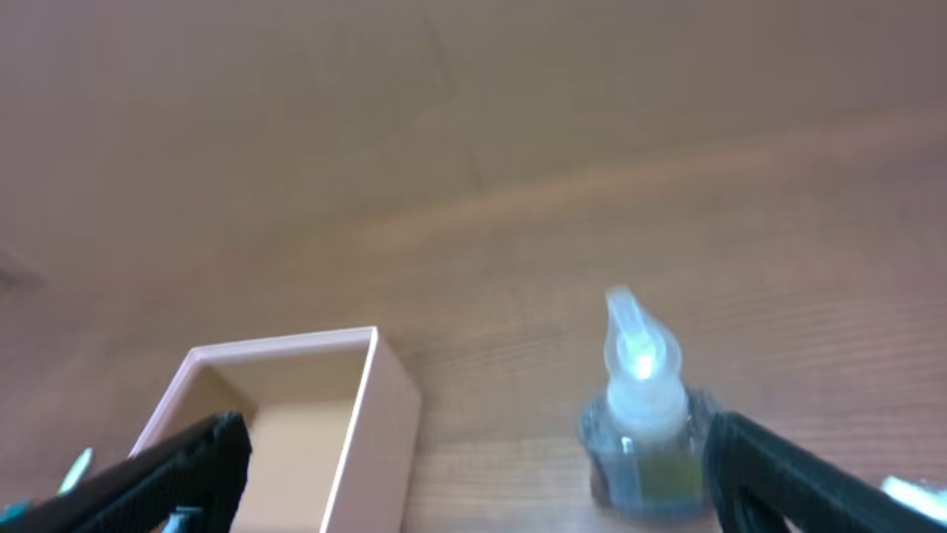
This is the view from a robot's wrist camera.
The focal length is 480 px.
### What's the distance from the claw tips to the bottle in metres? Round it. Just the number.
0.19

